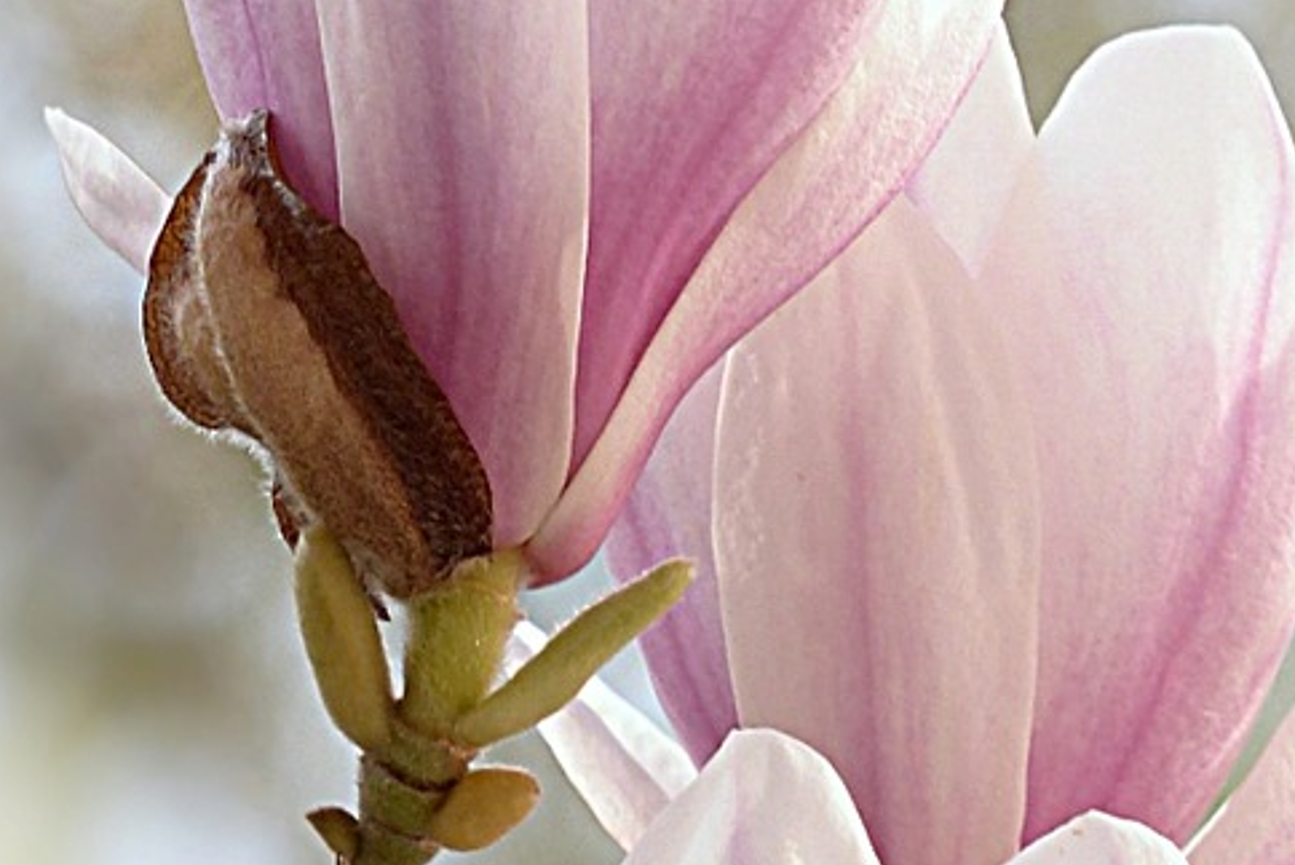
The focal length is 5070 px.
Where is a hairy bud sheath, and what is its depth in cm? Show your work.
Position in the image: (309, 370)
Endpoints: (185, 183), (445, 571)
Apparent span = √((445 - 185)² + (571 - 183)²) = 467 px
Physical span ≈ 3.1 cm
Distance = focal length · physical span / apparent span = 5070 · 3.1 / 467 = 33.7 cm
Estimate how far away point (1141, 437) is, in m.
0.36
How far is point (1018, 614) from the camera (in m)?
0.35
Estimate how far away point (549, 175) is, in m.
0.34
